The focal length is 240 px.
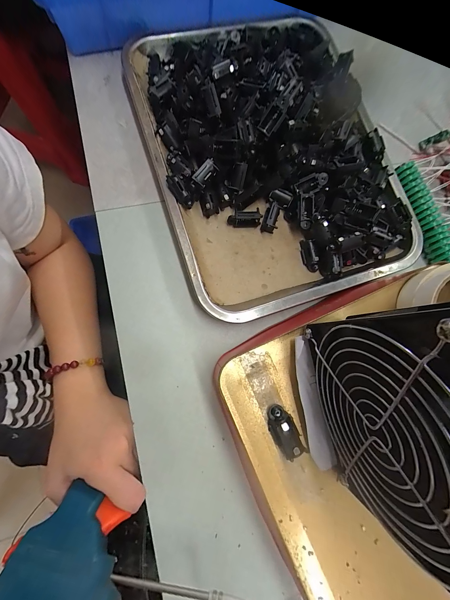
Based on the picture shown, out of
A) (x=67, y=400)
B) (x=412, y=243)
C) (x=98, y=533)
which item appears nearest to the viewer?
(x=98, y=533)

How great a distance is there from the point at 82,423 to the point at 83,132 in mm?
308

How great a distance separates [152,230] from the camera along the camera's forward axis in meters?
0.257

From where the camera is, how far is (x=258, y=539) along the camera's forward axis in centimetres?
22.0

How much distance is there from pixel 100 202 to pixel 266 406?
0.848 ft

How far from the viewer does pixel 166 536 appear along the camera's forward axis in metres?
0.214

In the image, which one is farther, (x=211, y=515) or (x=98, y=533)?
(x=211, y=515)

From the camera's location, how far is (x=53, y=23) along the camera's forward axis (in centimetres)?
26.3

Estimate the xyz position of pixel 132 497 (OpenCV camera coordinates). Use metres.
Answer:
(-0.078, 0.167, 0.201)

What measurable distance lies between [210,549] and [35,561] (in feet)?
0.445

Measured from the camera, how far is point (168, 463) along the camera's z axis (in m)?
0.221

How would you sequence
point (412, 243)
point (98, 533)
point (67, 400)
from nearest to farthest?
point (98, 533) < point (67, 400) < point (412, 243)

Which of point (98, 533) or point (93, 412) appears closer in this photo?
point (98, 533)

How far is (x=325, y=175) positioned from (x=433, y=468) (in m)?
0.248

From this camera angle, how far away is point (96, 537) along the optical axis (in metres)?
0.182

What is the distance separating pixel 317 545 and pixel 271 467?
0.060 metres

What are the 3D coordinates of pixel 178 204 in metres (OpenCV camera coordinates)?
(-0.048, -0.098, 0.246)

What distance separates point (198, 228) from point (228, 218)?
0.034m

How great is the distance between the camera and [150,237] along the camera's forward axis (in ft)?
0.835

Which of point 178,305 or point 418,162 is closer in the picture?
point 178,305

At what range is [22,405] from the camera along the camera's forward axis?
210mm

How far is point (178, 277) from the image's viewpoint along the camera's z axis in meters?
0.250

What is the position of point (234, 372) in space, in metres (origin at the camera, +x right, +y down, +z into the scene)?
(0.007, 0.056, 0.183)
